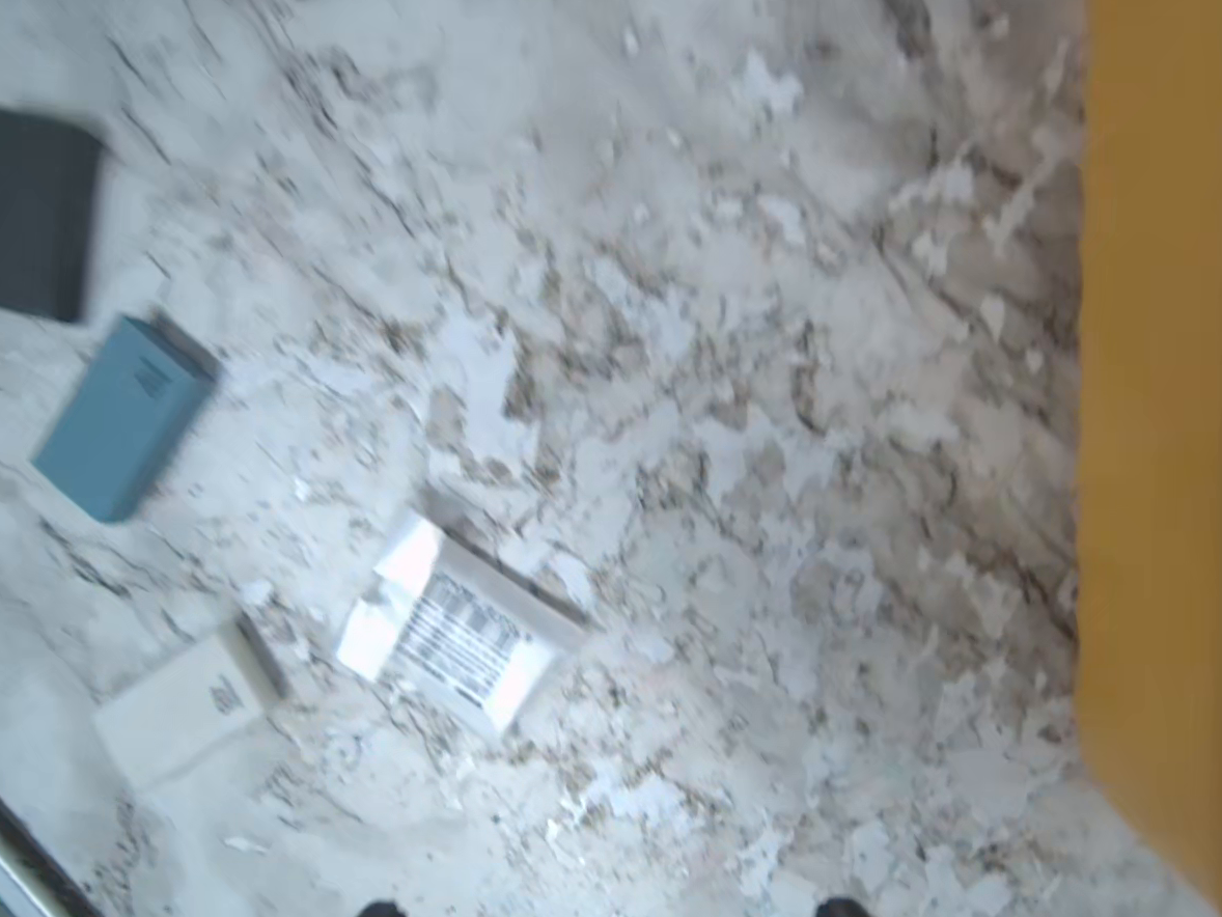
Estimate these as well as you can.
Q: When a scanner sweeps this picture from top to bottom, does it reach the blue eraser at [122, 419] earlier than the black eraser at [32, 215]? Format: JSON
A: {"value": "no"}
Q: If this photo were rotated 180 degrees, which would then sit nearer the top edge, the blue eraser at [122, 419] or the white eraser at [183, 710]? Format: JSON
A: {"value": "the white eraser"}
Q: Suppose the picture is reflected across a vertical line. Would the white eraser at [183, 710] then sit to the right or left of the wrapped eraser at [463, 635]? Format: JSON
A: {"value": "right"}
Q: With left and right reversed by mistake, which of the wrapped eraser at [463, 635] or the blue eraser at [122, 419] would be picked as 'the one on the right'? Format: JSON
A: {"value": "the blue eraser"}
